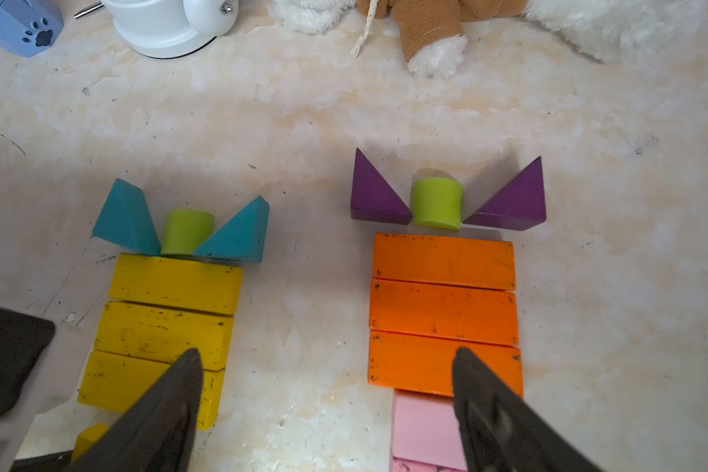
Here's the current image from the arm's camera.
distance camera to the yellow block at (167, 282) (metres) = 0.22
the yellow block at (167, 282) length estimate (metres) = 0.09
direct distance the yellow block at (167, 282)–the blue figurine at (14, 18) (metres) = 0.27
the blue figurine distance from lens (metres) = 0.28
